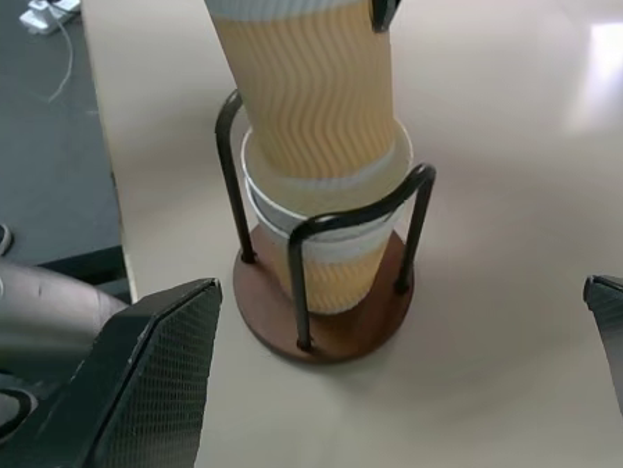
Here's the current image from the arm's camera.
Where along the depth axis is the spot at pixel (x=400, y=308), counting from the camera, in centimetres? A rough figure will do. 31 centimetres.
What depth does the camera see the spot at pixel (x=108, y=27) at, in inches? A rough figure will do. 17 inches.
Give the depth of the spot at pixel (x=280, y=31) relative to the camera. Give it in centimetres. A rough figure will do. 17 centimetres.
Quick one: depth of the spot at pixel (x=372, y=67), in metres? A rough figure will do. 0.19 metres.
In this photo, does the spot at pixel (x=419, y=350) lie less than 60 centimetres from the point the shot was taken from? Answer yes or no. Yes.
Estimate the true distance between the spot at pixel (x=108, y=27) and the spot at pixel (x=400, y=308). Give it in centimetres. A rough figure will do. 32 centimetres.
